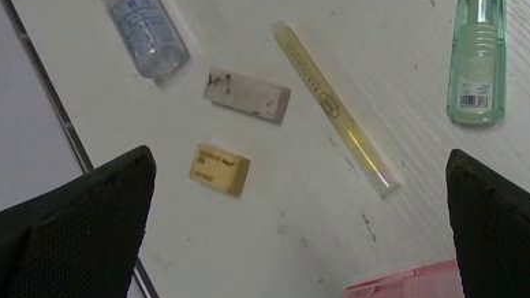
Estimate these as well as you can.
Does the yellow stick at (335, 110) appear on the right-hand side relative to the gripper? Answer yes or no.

Yes

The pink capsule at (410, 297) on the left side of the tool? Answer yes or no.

No

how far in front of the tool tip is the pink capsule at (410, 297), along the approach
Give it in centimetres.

1.0 cm

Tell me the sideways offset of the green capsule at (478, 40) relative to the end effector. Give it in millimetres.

Right: 82 mm

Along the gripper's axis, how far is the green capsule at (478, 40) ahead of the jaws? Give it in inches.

4.2 in

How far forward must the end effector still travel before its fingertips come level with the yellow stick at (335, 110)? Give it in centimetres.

10.1 cm

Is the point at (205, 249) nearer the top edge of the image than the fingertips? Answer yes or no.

No

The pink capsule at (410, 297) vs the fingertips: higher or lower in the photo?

Lower

